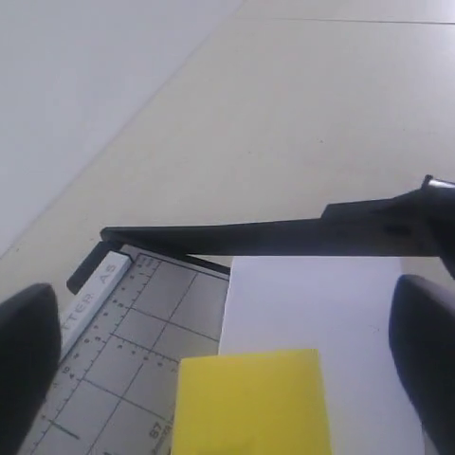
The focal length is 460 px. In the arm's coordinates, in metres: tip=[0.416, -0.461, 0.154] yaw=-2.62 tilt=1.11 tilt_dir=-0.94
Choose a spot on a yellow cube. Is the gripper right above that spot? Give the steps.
Yellow cube: at (251, 403)
Going straight down, the gripper lands at: (275, 434)
Gap right in the image ~ -0.009 m
Gap up in the image ~ 0.013 m
Image right, in the arm's axes = (cos(yaw), sin(yaw)) = (cos(-2.62), sin(-2.62)) = (-0.867, -0.498)
Image up, in the arm's axes = (-sin(yaw), cos(yaw)) = (0.498, -0.867)
Move = gap right * image right + gap up * image up = -0.009 * (-0.867, -0.498) + 0.013 * (0.498, -0.867) = (0.014, -0.007) m
New position = tip + move = (0.416, -0.461) + (0.014, -0.007) = (0.430, -0.468) m
Distance to move = sqrt(0.014**2 + (-0.007)**2) = 0.016 m
Lined up (within 0.02 m)? 0.016 < 0.02, so yes
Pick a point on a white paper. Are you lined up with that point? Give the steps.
White paper: at (313, 314)
Going straight down, the gripper lands at: (275, 434)
Gap right in the image ~ 0.020 m
Gap up in the image ~ 0.082 m
Image right, in the arm's axes = (cos(yaw), sin(yaw)) = (cos(-2.62), sin(-2.62)) = (-0.867, -0.498)
Image up, in the arm's axes = (-sin(yaw), cos(yaw)) = (0.498, -0.867)
Move = gap right * image right + gap up * image up = 0.020 * (-0.867, -0.498) + 0.082 * (0.498, -0.867) = (0.023, -0.081) m
New position = tip + move = (0.416, -0.461) + (0.023, -0.081) = (0.439, -0.542) m
Distance to move = sqrt(0.023**2 + (-0.081)**2) = 0.084 m
Lined up (within 0.02 m)? 0.084 >= 0.02, so no
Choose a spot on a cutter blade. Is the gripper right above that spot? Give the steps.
Cutter blade: at (265, 238)
Going straight down, the gripper lands at: (275, 434)
Gap right in the image ~ 0.001 m
Gap up in the image ~ 0.108 m
Image right, in the arm's axes = (cos(yaw), sin(yaw)) = (cos(-2.62), sin(-2.62)) = (-0.867, -0.498)
Image up, in the arm's axes = (-sin(yaw), cos(yaw)) = (0.498, -0.867)
Move = gap right * image right + gap up * image up = 0.001 * (-0.867, -0.498) + 0.108 * (0.498, -0.867) = (0.053, -0.094) m
New position = tip + move = (0.416, -0.461) + (0.053, -0.094) = (0.469, -0.555) m
Distance to move = sqrt(0.053**2 + (-0.094)**2) = 0.108 m
Lined up (within 0.02 m)? 0.108 >= 0.02, so no
